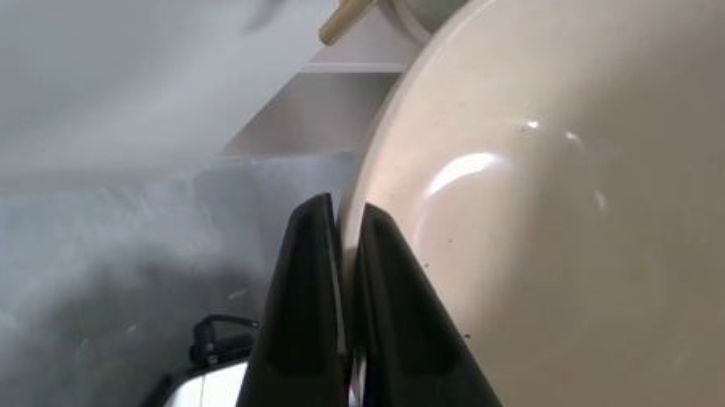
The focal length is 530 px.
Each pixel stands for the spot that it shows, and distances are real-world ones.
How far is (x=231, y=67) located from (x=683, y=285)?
0.286 meters

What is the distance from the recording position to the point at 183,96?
38.4cm

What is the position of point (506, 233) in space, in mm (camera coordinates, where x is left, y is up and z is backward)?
(-44, -10, -169)

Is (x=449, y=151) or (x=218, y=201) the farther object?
(x=218, y=201)

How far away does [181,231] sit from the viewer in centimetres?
76.1

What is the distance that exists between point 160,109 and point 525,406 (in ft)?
1.125

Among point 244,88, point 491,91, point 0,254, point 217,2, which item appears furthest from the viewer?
point 0,254

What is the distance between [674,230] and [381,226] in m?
0.111

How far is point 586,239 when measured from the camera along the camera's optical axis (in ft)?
0.566

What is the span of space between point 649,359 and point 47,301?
2.316 feet

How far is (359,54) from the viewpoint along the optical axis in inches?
19.35

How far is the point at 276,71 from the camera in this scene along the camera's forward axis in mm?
386

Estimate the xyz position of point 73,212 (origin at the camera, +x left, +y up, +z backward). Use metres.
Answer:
(0.399, -0.011, -0.684)

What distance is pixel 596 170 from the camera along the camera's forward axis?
17.1cm

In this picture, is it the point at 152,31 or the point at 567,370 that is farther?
the point at 152,31

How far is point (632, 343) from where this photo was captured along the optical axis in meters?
0.167

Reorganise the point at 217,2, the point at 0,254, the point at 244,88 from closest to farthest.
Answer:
the point at 217,2, the point at 244,88, the point at 0,254

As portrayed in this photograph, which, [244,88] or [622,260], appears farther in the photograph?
[244,88]

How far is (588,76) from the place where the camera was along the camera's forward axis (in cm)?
15.5

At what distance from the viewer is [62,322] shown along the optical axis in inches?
25.79

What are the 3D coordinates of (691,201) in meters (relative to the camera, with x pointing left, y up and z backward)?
(-0.096, 0.000, -0.165)

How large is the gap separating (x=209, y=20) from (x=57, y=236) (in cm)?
53.0

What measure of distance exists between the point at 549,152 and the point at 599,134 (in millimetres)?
15
